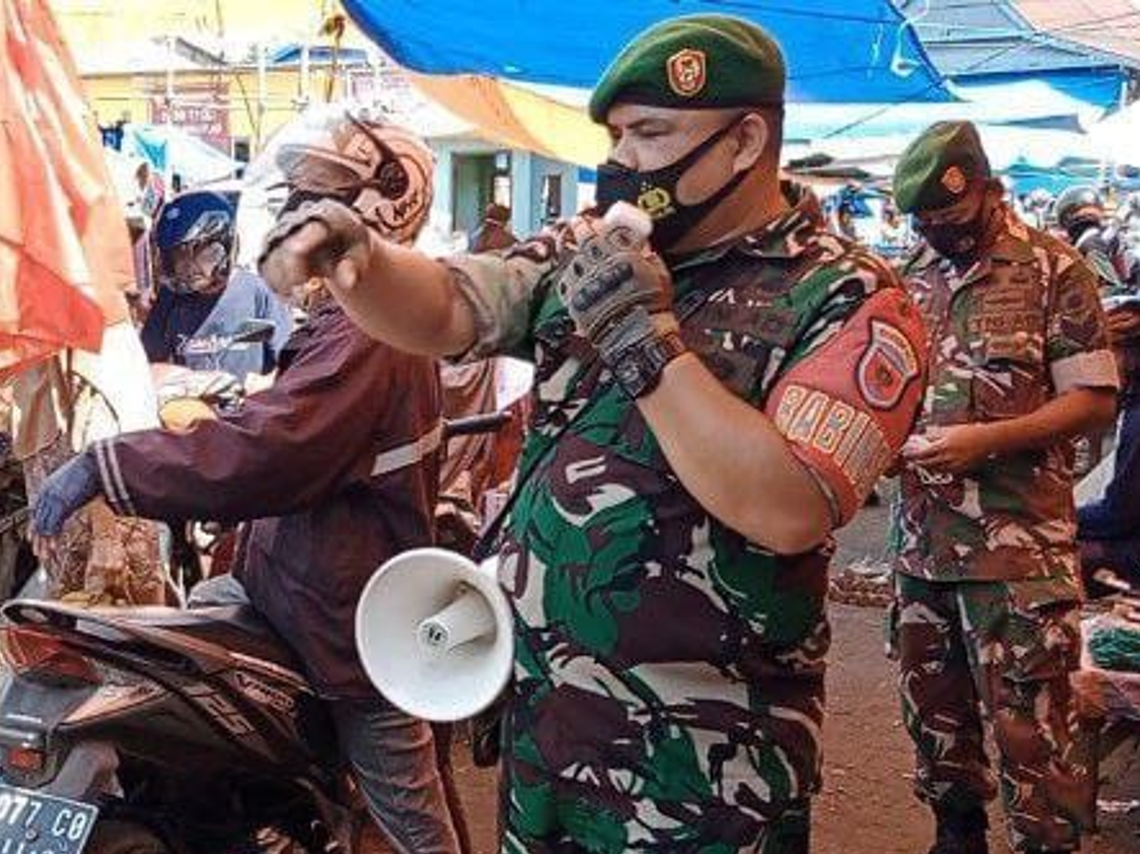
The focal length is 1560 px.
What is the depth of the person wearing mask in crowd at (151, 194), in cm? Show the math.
Opposite edges: (148, 162), (148, 221)
Real span ≈ 36.2 cm
Span in the image = 221 − 162 = 59 px
Depth = focal length × real span ÷ span in the image = 1560 × 36.2 ÷ 59 = 957.2 cm
